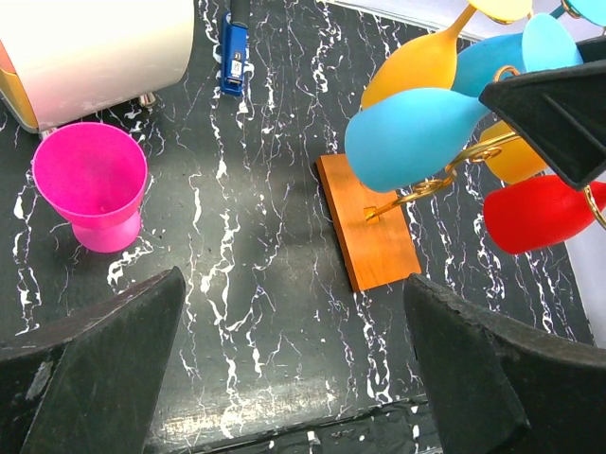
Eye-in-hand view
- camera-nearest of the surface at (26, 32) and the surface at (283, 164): the surface at (26, 32)
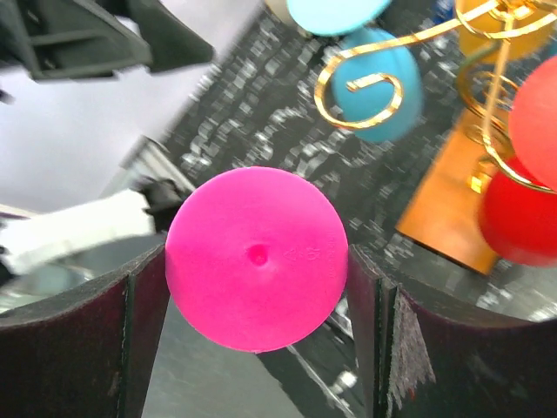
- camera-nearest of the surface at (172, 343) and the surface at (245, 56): the surface at (172, 343)
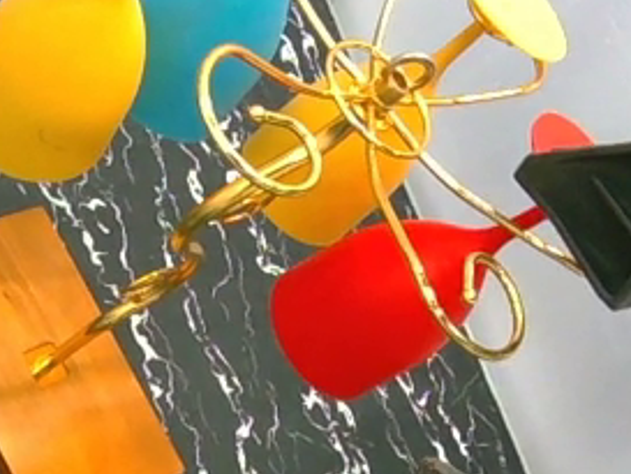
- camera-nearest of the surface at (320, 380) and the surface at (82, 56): the surface at (82, 56)
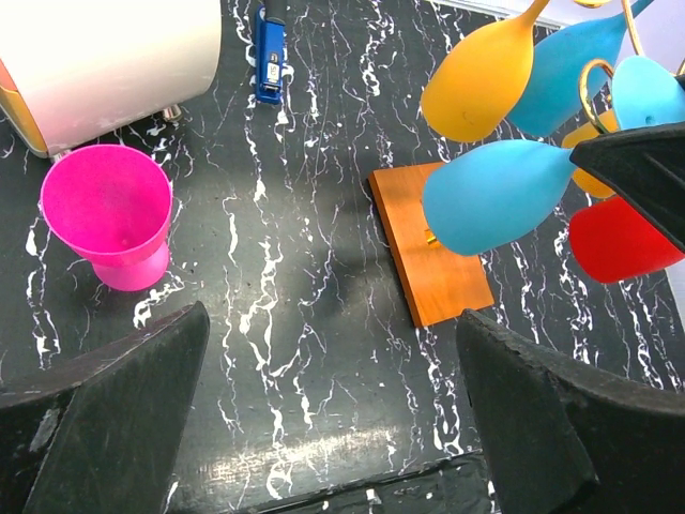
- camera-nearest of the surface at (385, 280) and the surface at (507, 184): the surface at (507, 184)
